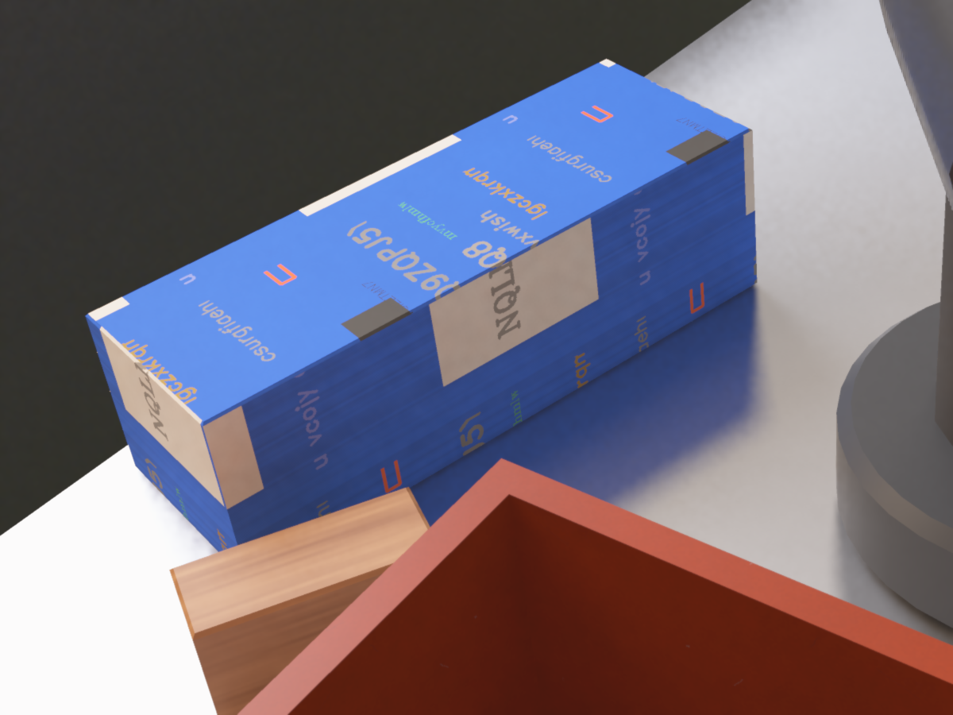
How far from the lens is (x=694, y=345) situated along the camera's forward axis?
1.867ft

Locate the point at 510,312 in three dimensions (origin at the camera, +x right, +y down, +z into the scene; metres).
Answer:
(0.010, -0.014, 0.522)

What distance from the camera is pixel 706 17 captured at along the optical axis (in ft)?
3.535

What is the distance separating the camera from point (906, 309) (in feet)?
1.871

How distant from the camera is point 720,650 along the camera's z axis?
1.074 feet

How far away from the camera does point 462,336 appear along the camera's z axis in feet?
1.688

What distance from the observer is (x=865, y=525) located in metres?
0.468

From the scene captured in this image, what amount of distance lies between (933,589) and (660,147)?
0.174 meters

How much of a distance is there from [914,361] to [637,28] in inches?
22.38

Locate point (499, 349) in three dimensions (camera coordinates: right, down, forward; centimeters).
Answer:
(0.7, -0.3, 52.7)

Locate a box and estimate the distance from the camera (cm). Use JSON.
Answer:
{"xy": [430, 303], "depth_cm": 50.0}

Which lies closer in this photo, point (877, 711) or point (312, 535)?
point (877, 711)

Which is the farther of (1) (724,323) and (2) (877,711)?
(1) (724,323)

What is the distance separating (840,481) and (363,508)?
135 millimetres

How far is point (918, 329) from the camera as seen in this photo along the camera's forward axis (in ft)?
1.658

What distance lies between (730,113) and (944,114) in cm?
31.7

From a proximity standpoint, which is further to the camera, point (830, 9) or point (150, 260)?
point (150, 260)

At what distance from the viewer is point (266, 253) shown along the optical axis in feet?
1.741
